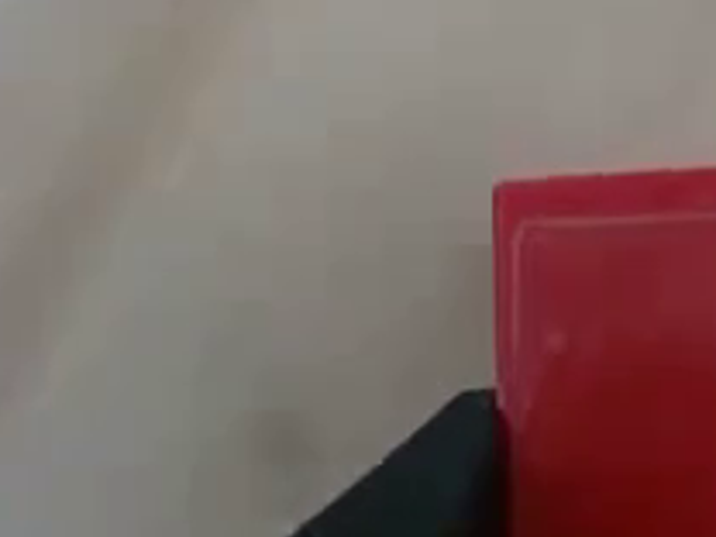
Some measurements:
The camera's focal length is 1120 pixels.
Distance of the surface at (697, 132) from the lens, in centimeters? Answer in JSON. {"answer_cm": 11.0}
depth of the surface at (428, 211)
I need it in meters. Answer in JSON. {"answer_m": 0.118}
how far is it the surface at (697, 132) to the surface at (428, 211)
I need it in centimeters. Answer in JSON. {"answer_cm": 2.9}
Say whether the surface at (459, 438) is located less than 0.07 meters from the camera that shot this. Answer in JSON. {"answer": false}
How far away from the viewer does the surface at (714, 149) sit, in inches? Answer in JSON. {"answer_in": 4.3}
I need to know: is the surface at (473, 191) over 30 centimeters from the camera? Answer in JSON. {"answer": false}
